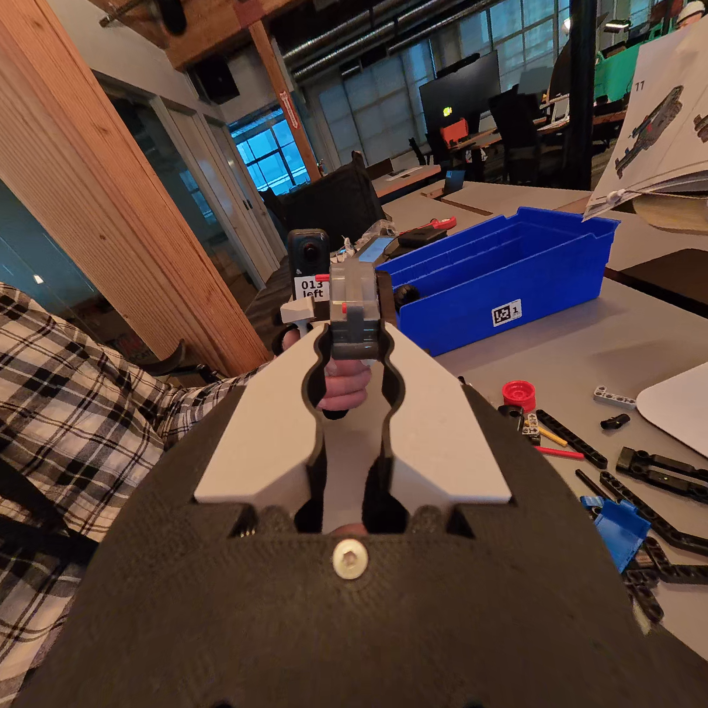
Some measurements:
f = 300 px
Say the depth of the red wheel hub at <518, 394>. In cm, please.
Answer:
31.7
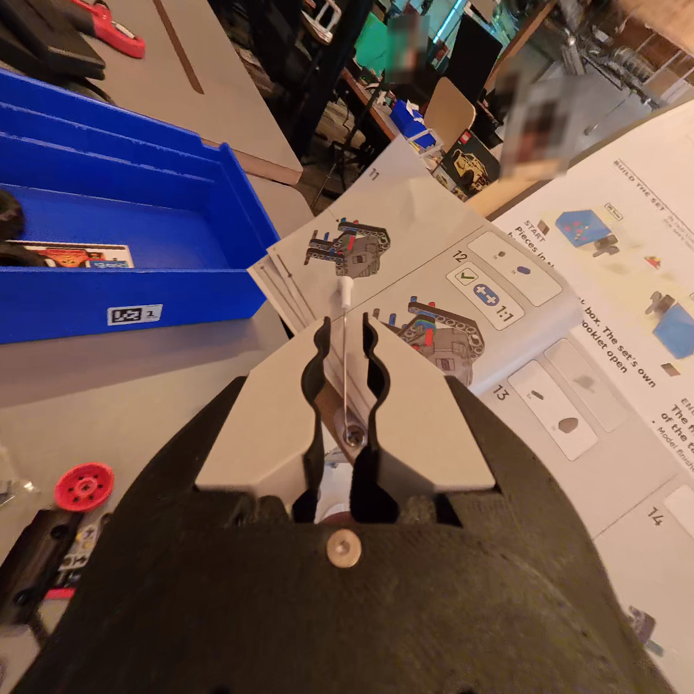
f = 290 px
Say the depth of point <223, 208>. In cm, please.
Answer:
38.9
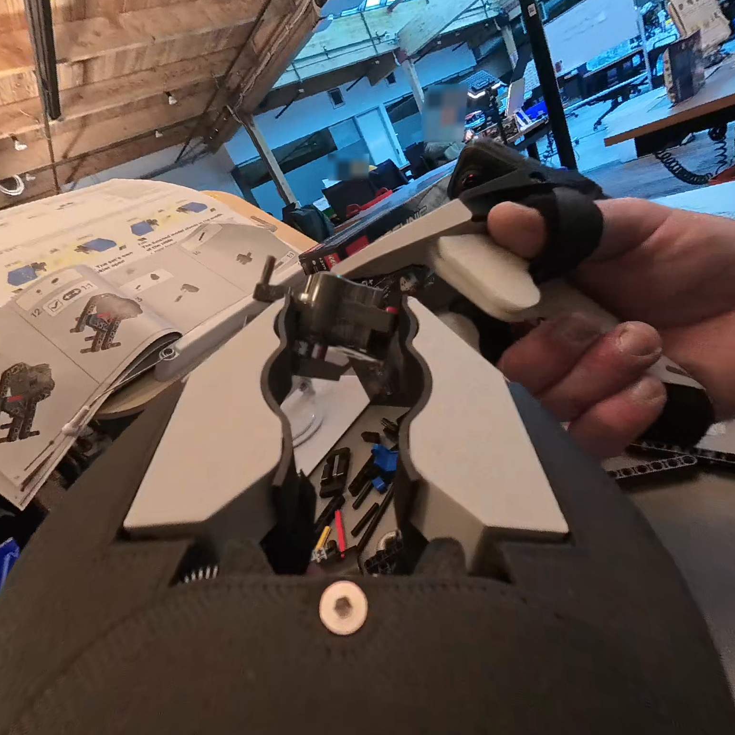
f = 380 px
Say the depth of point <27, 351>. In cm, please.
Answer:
29.9
